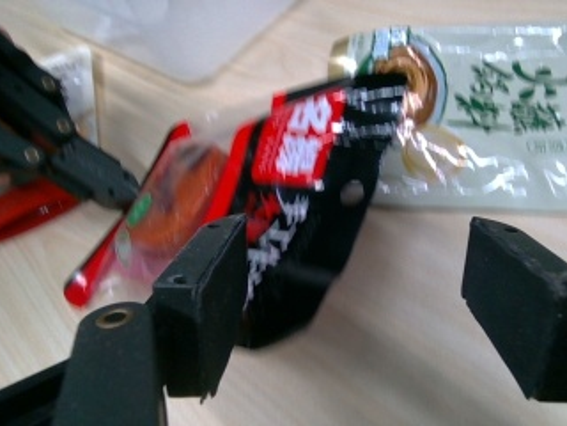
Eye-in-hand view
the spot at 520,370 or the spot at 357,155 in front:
the spot at 520,370
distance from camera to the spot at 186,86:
27.0 cm
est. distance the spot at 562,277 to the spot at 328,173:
8.1 cm
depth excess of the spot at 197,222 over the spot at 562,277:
9.7 cm
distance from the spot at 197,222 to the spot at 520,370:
12.4 cm
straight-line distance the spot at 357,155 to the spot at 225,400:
10.6 cm
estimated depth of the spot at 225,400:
15.1 cm
